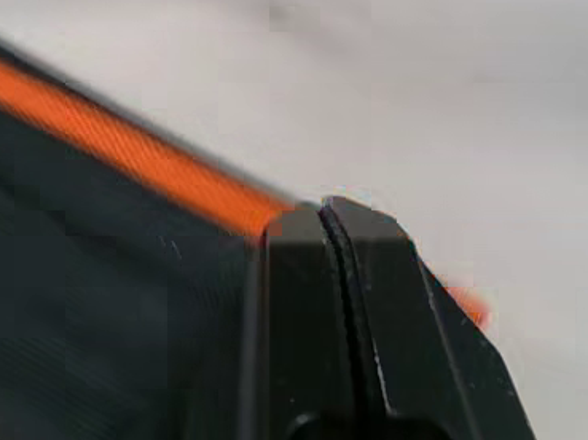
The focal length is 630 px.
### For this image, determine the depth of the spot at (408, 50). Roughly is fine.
~174 millimetres

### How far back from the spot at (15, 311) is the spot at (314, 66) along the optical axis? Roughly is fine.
~65 millimetres

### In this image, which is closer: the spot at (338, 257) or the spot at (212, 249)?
the spot at (338, 257)

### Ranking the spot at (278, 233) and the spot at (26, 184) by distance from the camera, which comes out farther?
the spot at (26, 184)

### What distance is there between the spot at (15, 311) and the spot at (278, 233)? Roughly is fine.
~52 millimetres

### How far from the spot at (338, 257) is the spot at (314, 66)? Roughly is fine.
~103 millimetres

